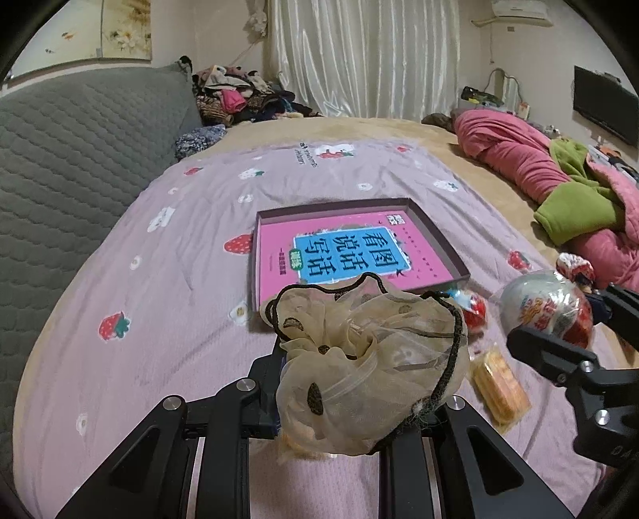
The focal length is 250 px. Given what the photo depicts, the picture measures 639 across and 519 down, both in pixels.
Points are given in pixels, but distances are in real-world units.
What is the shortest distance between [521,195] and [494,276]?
0.544 m

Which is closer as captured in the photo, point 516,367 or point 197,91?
point 516,367

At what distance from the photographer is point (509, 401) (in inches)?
6.55

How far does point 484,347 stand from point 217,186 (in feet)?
2.129

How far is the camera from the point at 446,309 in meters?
0.077

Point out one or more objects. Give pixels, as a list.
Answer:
- grey headboard (80, 151)
- cream mesh drawstring pouch (367, 359)

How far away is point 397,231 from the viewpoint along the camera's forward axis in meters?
0.423

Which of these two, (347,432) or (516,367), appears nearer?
(347,432)

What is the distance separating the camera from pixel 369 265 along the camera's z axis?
1.191 feet

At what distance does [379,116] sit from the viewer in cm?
220.5

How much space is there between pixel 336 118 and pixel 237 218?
1214mm

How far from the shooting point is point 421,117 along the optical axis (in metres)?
2.279

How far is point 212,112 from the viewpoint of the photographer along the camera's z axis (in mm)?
1272

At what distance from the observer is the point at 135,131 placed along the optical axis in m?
0.639

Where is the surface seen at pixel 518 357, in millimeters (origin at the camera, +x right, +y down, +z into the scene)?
(102, 42, 88)

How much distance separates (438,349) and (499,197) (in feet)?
2.414

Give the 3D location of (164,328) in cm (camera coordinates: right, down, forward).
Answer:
(-20.2, 7.3, 27.9)

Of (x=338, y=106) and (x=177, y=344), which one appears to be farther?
(x=338, y=106)
